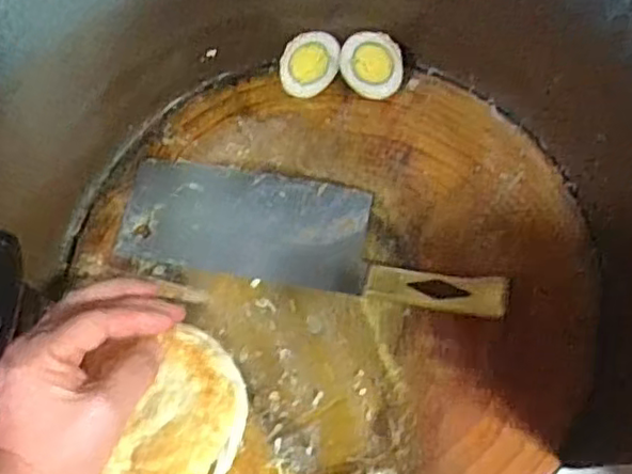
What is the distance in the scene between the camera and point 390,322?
47.6 cm

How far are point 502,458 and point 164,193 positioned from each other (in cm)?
29.2

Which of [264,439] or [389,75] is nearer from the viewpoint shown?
[264,439]

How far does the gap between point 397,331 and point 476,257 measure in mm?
77

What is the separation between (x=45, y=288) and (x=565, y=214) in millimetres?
371

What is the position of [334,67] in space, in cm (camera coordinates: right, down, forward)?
(1.4, -12.7, 51.8)

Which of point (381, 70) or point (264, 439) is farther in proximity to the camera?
point (381, 70)

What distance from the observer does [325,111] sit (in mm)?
525

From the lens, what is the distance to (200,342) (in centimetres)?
44.2

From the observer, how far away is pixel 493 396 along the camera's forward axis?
45.4cm

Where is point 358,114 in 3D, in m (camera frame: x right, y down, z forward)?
(0.032, -0.093, 0.523)

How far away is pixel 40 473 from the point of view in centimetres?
36.4

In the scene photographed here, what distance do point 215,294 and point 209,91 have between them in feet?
0.527

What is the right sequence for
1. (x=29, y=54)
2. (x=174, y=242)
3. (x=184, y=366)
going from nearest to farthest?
1. (x=29, y=54)
2. (x=184, y=366)
3. (x=174, y=242)

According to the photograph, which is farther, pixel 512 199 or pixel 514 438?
pixel 512 199

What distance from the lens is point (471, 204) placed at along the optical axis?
0.499 meters

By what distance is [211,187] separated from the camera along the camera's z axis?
49.9 centimetres

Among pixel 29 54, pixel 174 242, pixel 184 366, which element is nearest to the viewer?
pixel 29 54

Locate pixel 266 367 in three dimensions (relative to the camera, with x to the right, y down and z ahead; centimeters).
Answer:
(-3.5, 9.2, 48.3)

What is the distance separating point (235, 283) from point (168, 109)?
0.146 meters

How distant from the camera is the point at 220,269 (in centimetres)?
48.9

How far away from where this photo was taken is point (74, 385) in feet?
1.277

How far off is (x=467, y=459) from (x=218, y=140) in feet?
0.938
